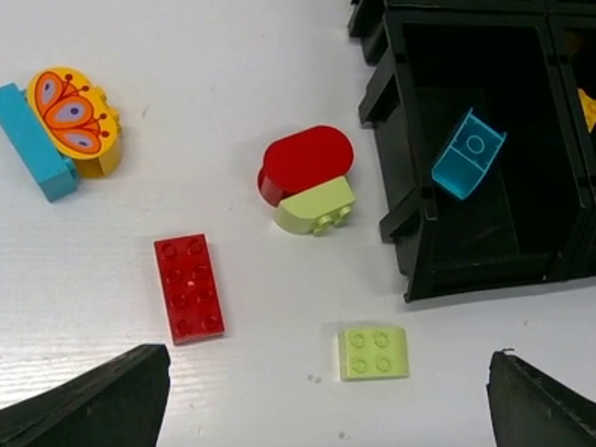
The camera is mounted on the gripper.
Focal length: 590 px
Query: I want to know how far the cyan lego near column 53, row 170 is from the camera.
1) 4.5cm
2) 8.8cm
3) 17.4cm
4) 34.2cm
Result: 4
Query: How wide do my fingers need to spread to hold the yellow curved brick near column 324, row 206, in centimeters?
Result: 2.9cm
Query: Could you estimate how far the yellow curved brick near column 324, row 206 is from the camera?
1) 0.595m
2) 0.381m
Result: 2
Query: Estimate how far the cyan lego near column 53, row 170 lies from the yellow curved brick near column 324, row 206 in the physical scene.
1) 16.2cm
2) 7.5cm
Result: 1
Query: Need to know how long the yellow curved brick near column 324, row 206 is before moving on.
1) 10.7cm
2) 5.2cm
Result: 2
